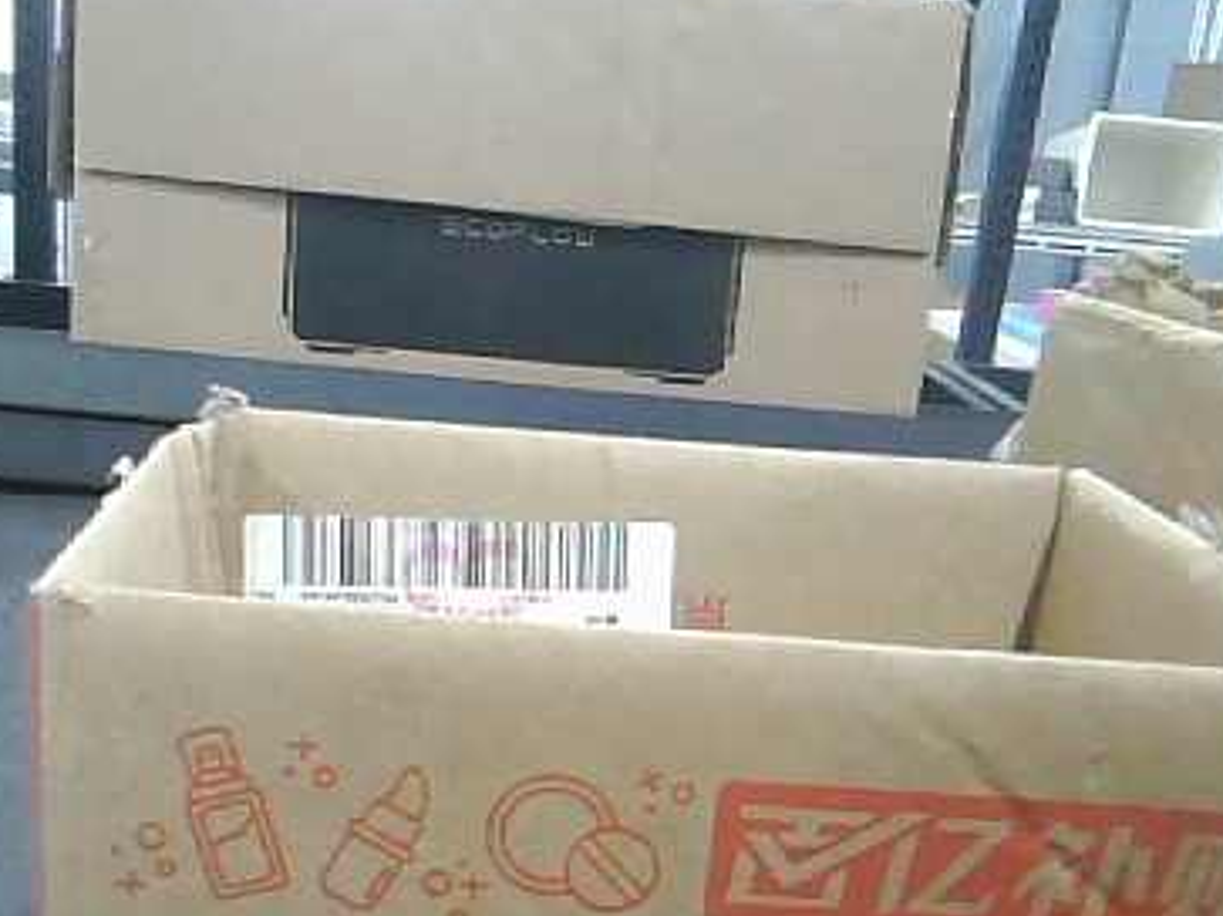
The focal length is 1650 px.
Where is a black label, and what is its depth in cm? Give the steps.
Location: (513, 287)
Edge pixels: (288, 267), (731, 307)
Size in the image = √((731 - 288)² + (307 - 267)²) = 445 px
Real size ≈ 24.4 cm
Distance from the camera = focal length × real size / size in the image = 1650 × 24.4 / 445 = 90.5 cm
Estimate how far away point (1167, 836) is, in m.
0.24
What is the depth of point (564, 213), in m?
0.90
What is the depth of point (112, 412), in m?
0.89
